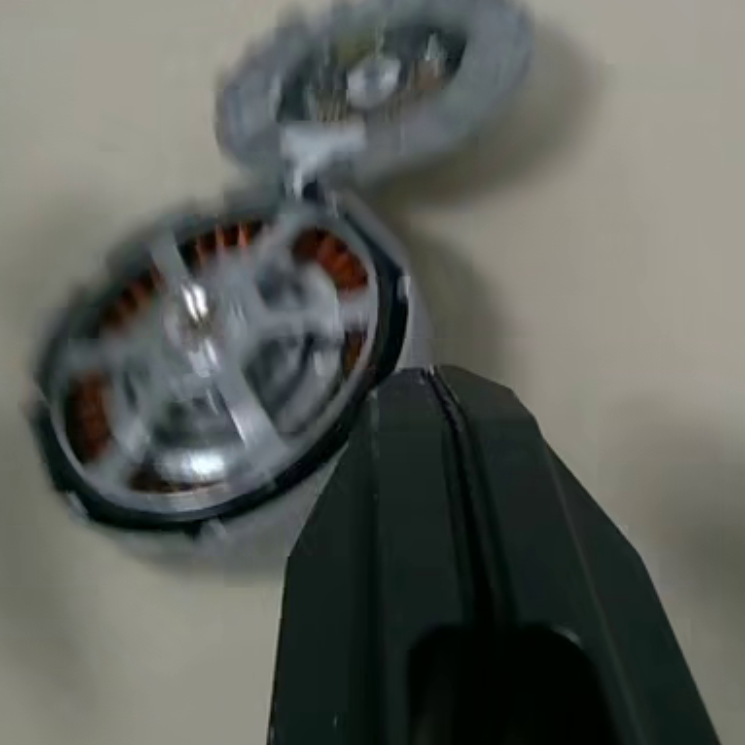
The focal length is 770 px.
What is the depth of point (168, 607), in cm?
17.4
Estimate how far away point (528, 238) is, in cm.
20.1
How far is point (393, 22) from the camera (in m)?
0.235
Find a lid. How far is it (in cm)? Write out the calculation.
Pixel: (368, 88)
Endpoints: (222, 145), (527, 17)
Size in pixels = √((527 − 222)² + (145 − 17)²) = 331 px
Actual size ≈ 9.2 cm
Distance = focal length × actual size / size in pixels = 770 × 9.2 / 331 = 21.4 cm
